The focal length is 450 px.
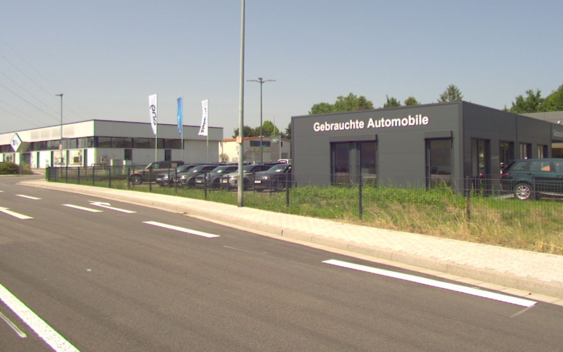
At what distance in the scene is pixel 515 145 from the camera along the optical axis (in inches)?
917

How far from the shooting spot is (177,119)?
4612 centimetres

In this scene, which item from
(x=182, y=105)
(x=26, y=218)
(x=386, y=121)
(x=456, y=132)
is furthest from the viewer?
(x=182, y=105)

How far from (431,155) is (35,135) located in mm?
73873

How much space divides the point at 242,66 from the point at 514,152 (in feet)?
53.9

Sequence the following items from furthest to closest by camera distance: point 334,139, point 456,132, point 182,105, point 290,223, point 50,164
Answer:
point 50,164, point 182,105, point 334,139, point 456,132, point 290,223

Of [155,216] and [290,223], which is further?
[155,216]

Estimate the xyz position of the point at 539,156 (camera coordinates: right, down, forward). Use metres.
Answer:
(15.40, -1.13, 26.43)

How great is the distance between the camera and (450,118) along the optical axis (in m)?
18.6

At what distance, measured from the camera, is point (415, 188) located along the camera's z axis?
63.4 ft

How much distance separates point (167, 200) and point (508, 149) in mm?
17374

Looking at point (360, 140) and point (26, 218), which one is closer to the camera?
point (26, 218)

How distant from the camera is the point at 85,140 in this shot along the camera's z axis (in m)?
62.8

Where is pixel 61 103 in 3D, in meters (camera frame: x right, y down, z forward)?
(-20.13, -6.49, 42.31)

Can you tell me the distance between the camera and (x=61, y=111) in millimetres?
42357

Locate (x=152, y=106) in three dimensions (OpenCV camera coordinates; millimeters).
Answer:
(-12180, -6474, 43472)

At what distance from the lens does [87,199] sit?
21.6 metres

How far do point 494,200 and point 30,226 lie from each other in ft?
52.7

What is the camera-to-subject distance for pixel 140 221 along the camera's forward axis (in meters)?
12.8

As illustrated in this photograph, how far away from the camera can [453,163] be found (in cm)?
1850

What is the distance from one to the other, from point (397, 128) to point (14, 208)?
1546cm

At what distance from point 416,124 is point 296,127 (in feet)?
23.5

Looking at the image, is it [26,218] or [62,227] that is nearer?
[62,227]
